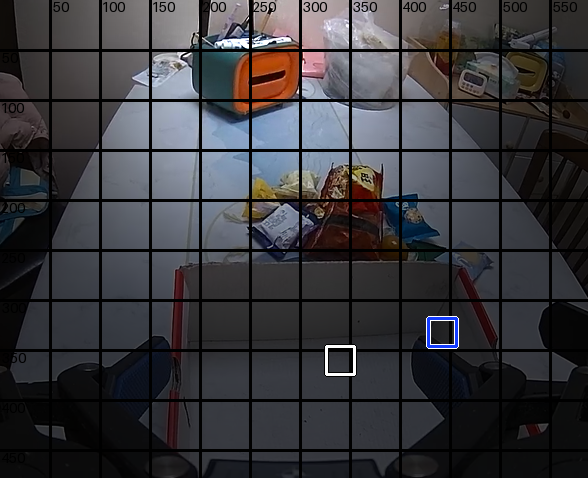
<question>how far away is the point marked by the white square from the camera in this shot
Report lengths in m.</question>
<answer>0.436</answer>
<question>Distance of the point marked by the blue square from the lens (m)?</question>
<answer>0.445</answer>
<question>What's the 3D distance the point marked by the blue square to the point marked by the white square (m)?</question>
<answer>0.118</answer>
